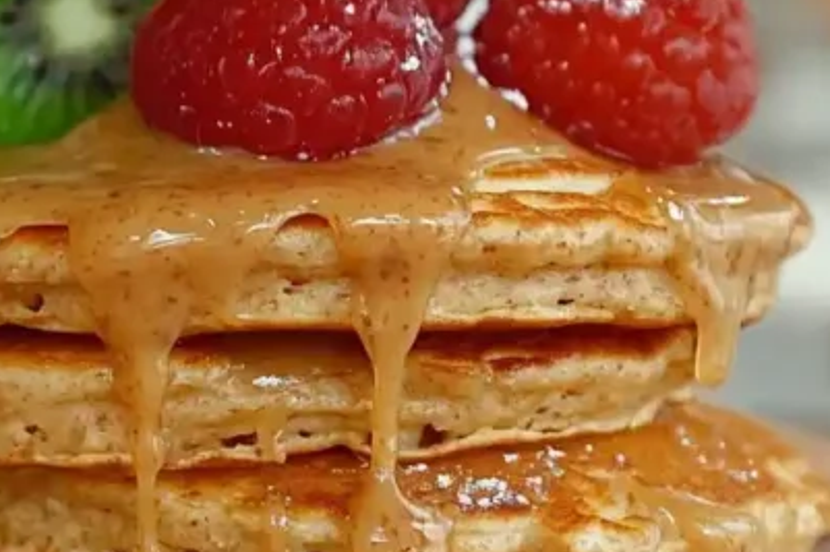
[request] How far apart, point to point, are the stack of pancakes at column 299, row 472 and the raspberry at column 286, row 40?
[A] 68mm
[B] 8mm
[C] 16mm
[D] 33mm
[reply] D
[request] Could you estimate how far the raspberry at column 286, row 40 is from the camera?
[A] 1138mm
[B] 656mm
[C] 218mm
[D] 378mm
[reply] C
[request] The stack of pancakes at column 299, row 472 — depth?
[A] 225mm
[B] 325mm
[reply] A
